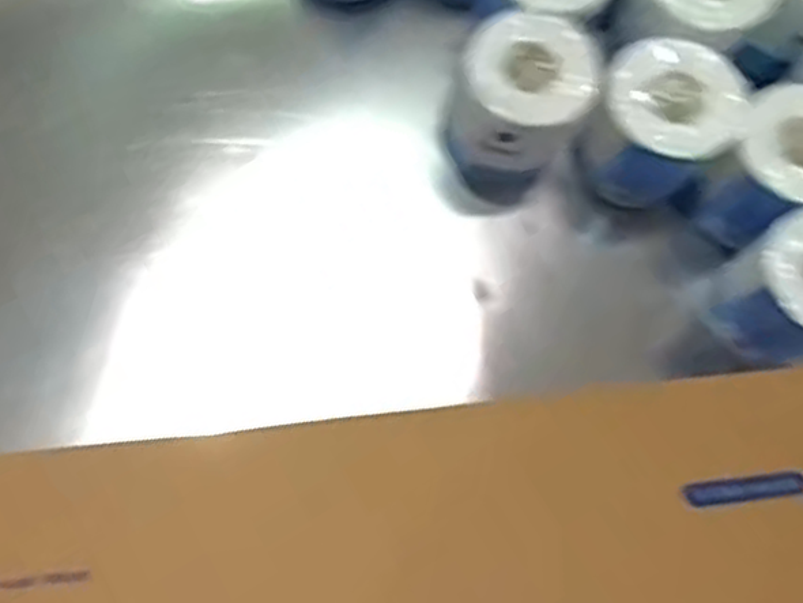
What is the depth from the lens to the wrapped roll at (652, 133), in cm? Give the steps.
Edge pixels: (698, 43), (627, 209)
True size across the view ≈ 14.2 cm
Size in pixels = √((698 − 627)² + (209 − 43)²) = 181 px
Focal length ≈ 950 px
Distance from the camera = focal length × true size / size in pixels = 950 × 14.2 / 181 = 74.5 cm
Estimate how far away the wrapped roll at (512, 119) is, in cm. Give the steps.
Edge pixels: (564, 17), (476, 195)
True size across the view ≈ 16.1 cm
Size in pixels = √((564 − 476)² + (195 − 17)²) = 199 px
Distance from the camera = focal length × true size / size in pixels = 950 × 16.1 / 199 = 76.9 cm
